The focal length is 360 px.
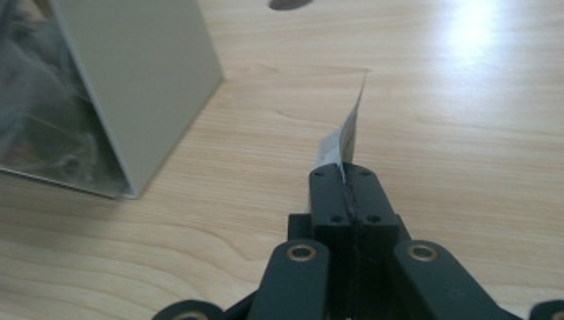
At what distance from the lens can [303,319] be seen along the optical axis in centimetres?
5.1

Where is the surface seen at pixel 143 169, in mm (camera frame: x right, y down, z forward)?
(-81, 6, 220)

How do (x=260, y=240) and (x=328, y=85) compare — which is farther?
(x=328, y=85)

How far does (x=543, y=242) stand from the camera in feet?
0.492

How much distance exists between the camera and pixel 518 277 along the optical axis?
0.142 meters

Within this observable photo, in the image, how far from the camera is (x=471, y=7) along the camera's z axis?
11.67 inches

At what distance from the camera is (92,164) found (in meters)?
0.200

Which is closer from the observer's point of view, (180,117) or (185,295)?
(185,295)

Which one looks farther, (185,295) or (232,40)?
(232,40)

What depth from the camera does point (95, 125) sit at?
0.199 meters

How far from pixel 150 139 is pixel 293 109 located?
9.3cm

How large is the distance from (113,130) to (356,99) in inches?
5.76

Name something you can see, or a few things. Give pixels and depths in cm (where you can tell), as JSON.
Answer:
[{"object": "bare tabletop", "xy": [489, 122], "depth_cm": 20.1}, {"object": "small silver packet", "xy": [346, 132]}]

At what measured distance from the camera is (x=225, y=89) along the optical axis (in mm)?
284

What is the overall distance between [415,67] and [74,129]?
21.4cm

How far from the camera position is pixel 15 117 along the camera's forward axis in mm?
161

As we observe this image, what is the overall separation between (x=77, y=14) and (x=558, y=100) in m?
0.260

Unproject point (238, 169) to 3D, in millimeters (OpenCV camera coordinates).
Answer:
(-25, 6, 218)
